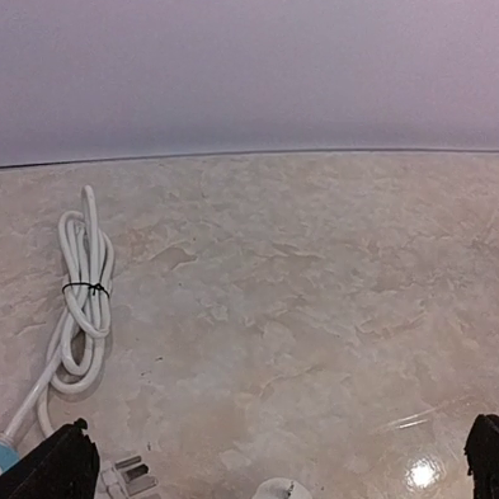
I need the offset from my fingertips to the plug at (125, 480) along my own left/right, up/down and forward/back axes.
8.8 centimetres left / 14.3 centimetres down / 7.4 centimetres forward
